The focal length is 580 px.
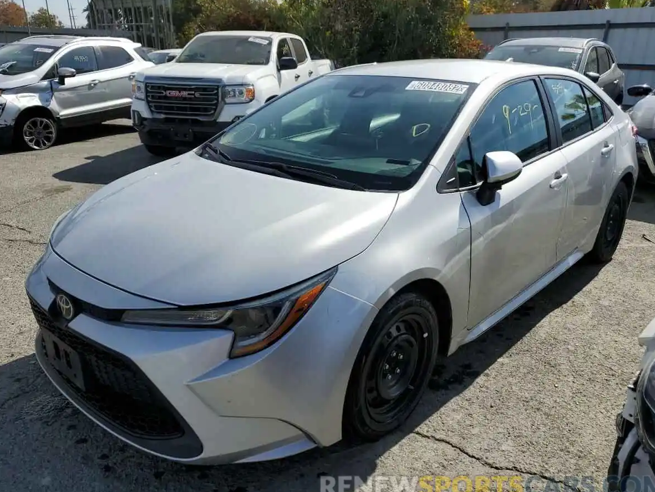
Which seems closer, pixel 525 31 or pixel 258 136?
pixel 258 136

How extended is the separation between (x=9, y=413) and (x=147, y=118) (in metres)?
5.69

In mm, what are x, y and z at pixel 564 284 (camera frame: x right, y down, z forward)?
(1832, 298, 4502)

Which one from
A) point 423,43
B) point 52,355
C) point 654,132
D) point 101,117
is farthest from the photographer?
point 423,43

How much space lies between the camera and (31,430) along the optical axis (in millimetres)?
2787

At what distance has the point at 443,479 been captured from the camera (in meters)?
2.55

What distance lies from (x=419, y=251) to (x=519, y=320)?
1679 mm

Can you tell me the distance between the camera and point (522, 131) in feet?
11.4

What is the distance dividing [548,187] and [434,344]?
4.28 feet

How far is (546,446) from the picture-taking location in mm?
2742

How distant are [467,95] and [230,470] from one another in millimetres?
2266

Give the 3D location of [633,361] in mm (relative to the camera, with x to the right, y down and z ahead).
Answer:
(1811, 681, 3444)

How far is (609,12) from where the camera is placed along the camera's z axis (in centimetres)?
1469

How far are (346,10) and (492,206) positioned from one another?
1271cm

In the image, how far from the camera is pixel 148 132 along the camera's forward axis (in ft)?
26.0

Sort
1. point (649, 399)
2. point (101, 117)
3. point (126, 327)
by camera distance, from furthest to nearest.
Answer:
point (101, 117)
point (126, 327)
point (649, 399)

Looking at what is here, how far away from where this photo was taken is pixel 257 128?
3.69 metres

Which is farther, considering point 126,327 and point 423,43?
point 423,43

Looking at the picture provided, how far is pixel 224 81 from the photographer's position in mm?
7800

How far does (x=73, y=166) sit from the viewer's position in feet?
26.9

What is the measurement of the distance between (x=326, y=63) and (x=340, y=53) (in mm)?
3919

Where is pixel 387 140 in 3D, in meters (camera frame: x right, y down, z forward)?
(0.32, -0.56, 3.14)
